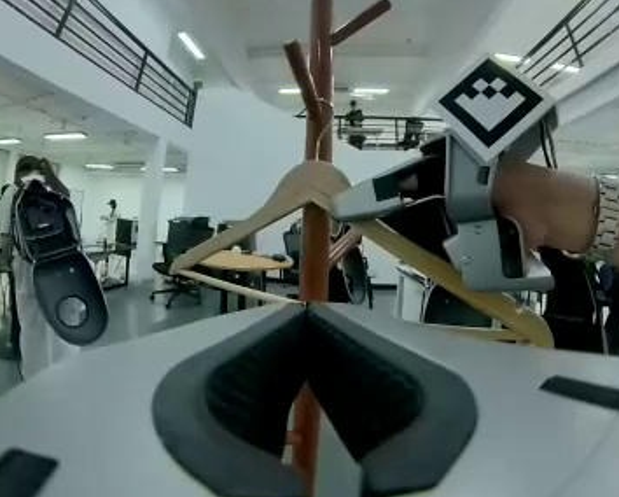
Can you tell how far pixel x=326, y=28 is from the camera? Use metres.
Around 0.26 metres.

How far does the camera sit from pixel x=83, y=42? Use metres.
Around 2.02 metres.

How far is it from pixel x=83, y=42 over to pixel x=326, y=28? Use metres.
Around 4.03 metres.

In this image, is pixel x=81, y=41 over 1 metre away from the camera? Yes or no?
Yes.

